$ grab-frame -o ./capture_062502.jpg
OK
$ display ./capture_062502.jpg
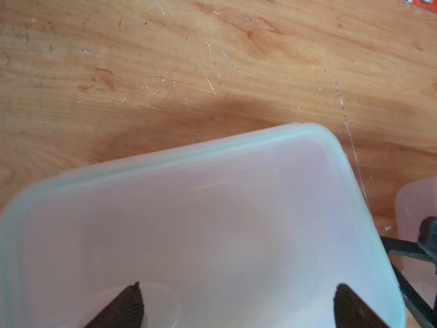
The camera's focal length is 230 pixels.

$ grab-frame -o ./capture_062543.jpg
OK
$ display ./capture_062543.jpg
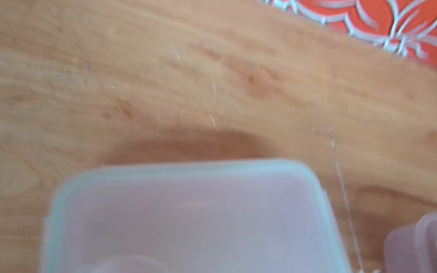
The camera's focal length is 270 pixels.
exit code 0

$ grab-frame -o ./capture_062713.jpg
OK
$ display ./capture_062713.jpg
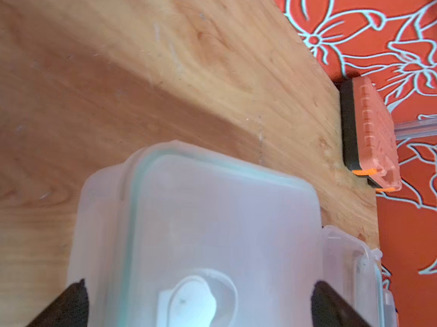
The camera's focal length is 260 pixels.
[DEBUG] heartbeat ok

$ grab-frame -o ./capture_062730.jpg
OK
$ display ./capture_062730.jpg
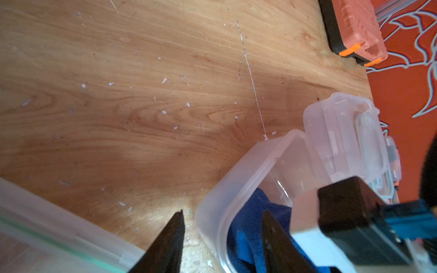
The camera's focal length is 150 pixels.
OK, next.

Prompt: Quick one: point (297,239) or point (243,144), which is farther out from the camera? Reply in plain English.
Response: Out of point (243,144) and point (297,239), the one further from the camera is point (243,144).

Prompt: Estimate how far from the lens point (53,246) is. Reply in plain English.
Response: The distance between the lens and point (53,246) is 0.100 m.

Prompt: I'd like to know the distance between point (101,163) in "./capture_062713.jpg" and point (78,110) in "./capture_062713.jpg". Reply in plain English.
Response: The 3D distance between point (101,163) in "./capture_062713.jpg" and point (78,110) in "./capture_062713.jpg" comes to 0.035 m.

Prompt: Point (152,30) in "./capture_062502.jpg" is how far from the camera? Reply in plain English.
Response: Along the camera's viewing axis, point (152,30) in "./capture_062502.jpg" is 0.233 m out.

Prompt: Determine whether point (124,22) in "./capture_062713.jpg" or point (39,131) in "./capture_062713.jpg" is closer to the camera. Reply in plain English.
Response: Of point (124,22) in "./capture_062713.jpg" and point (39,131) in "./capture_062713.jpg", the shallower in depth is point (39,131) in "./capture_062713.jpg".

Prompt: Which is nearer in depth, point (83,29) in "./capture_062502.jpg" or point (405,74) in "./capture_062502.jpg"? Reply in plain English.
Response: Of point (83,29) in "./capture_062502.jpg" and point (405,74) in "./capture_062502.jpg", the shallower in depth is point (83,29) in "./capture_062502.jpg".

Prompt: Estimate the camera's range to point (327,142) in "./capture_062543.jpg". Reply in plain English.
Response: Measured from the camera, point (327,142) in "./capture_062543.jpg" is 0.336 m away.

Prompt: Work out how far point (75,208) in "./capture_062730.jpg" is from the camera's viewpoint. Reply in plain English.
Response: The distance from the camera to point (75,208) in "./capture_062730.jpg" is 0.109 m.

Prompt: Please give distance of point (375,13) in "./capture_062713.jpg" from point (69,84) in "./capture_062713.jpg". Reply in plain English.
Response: Measured in 3D, the distance from point (375,13) in "./capture_062713.jpg" to point (69,84) in "./capture_062713.jpg" is 0.493 m.

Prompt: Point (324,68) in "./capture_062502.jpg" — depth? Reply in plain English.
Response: In camera coordinates, point (324,68) in "./capture_062502.jpg" has a depth of 0.274 m.

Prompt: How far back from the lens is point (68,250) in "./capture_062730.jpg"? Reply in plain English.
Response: Looking through the camera, point (68,250) in "./capture_062730.jpg" is about 0.103 m away.

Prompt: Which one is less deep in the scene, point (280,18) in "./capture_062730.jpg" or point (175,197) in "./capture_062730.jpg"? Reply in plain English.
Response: In the depth comparison of point (280,18) in "./capture_062730.jpg" and point (175,197) in "./capture_062730.jpg", the closer one is point (175,197) in "./capture_062730.jpg".

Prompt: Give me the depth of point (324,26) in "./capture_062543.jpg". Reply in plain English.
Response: Measured from the camera, point (324,26) in "./capture_062543.jpg" is 0.450 m away.

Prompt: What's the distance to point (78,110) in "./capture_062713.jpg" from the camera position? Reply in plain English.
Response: Point (78,110) in "./capture_062713.jpg" is at a depth of 0.155 m.

